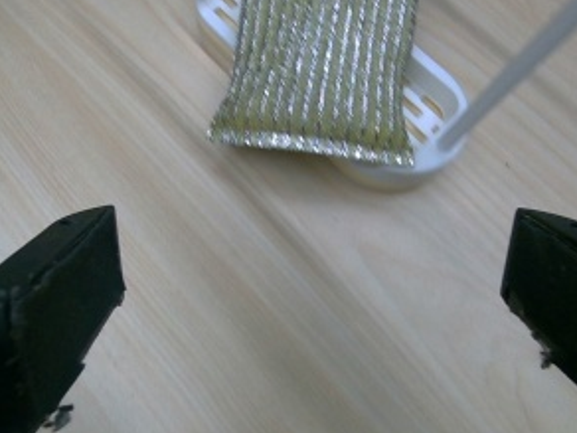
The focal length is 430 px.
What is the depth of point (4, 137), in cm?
21.9
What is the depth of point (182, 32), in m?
0.242
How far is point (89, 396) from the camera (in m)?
0.183
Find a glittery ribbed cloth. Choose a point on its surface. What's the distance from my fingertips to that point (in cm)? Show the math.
Where the fingertips would meet: pixel (306, 222), depth ≈ 11.2 cm
Glittery ribbed cloth: pixel (311, 101), depth ≈ 19.2 cm
Ahead = object depth − fingertip depth = 19.2 − 11.2 = 8.0 cm
Right of the fingertips ≈ 0.9 cm
Down from the fingertips ≈ -4.9 cm
Straight-line distance = √(ahead² + right² + down²) = √(8.0² + 0.9² + (-4.9)²) = 9.4 cm
